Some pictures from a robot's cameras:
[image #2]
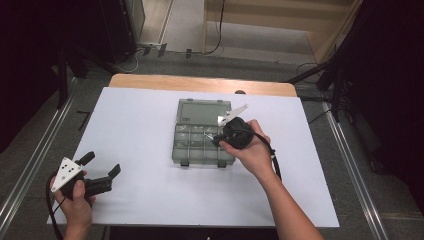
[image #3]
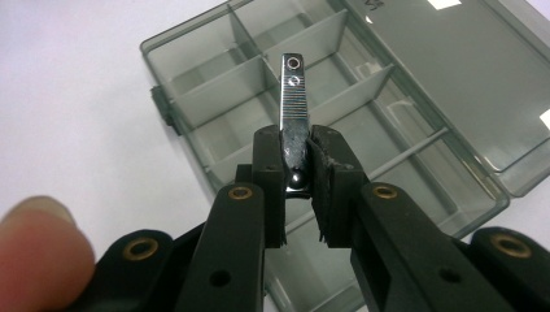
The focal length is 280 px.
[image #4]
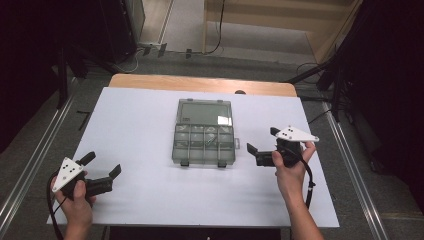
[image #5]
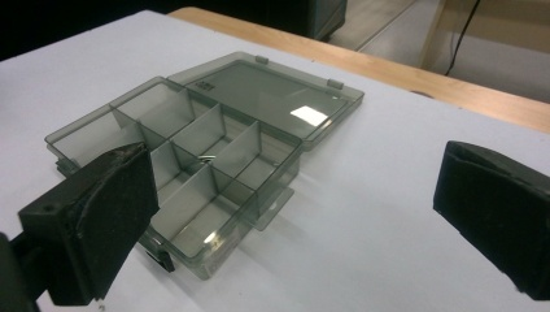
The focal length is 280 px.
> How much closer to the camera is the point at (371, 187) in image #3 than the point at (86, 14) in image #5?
593 mm.
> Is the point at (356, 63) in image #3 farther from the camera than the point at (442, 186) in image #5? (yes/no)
Yes.
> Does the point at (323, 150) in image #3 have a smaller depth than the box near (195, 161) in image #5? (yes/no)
Yes.
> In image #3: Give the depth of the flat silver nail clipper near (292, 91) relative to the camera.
Approximately 119 mm.
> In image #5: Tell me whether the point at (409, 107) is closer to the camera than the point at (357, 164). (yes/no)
No.
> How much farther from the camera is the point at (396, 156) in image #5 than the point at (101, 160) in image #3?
77 mm.
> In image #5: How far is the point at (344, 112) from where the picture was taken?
Approximately 320 mm.
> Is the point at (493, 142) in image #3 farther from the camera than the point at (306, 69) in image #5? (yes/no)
No.
